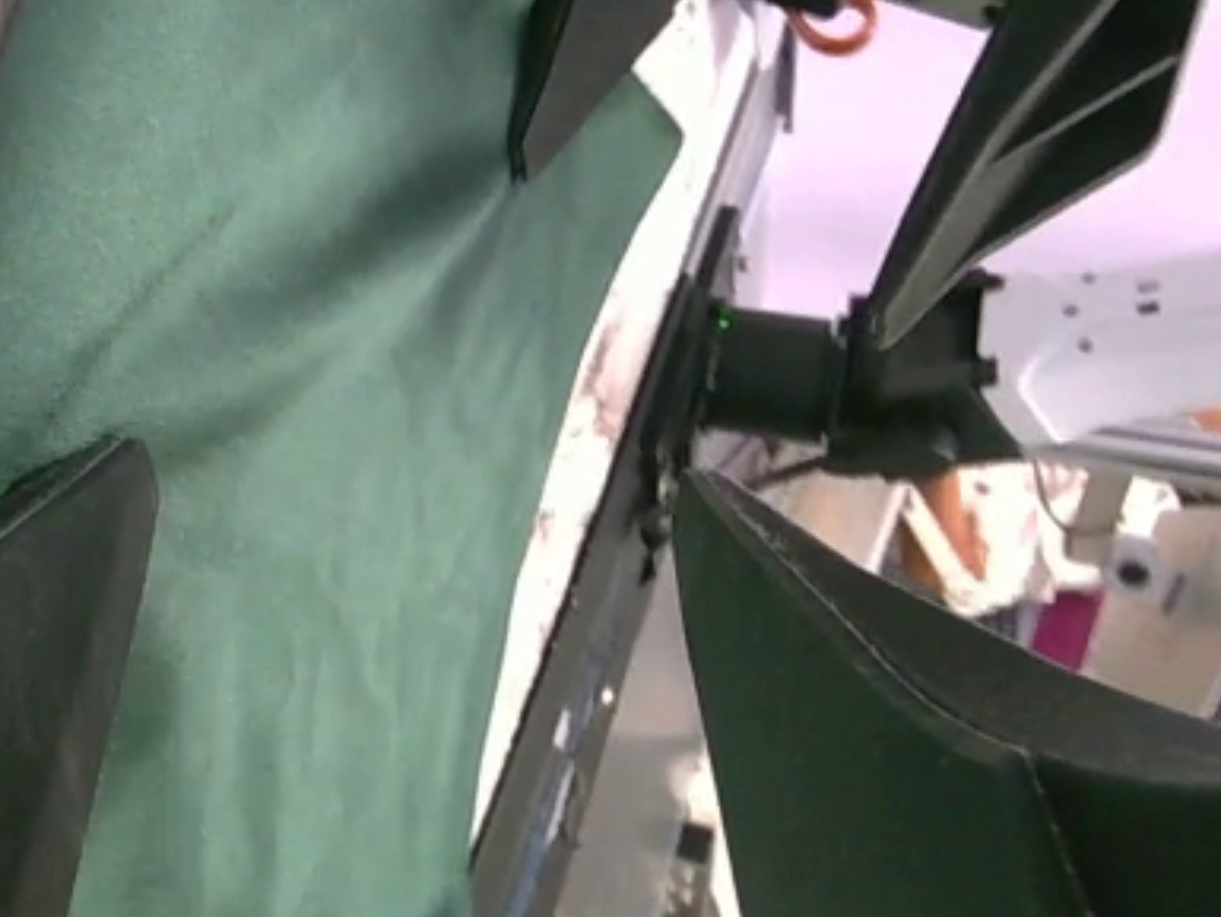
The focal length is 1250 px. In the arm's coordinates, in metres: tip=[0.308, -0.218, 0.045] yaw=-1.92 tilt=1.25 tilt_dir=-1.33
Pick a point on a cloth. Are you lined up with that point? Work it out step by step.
Cloth: pixel (242, 242)
Going straight down, the gripper lands at: (154, 456)
Gap right in the picture: about 0.023 m
Gap up in the picture: about 0.023 m
Picture right, in the arm's axes = (cos(yaw), sin(yaw)) = (cos(-1.92), sin(-1.92)) = (-0.342, -0.940)
Picture up, in the arm's axes = (-sin(yaw), cos(yaw)) = (0.940, -0.342)
Move = gap right * picture right + gap up * picture up = 0.023 * (-0.342, -0.940) + 0.023 * (0.940, -0.342) = (0.014, -0.029) m
Target = tip + move = (0.308, -0.218) + (0.014, -0.029) = (0.322, -0.247) m
Length of the move = sqrt(0.014^2 + (-0.029)^2) = 0.032 m
Lined up (within 0.02 m)? 0.032 >= 0.02, so no
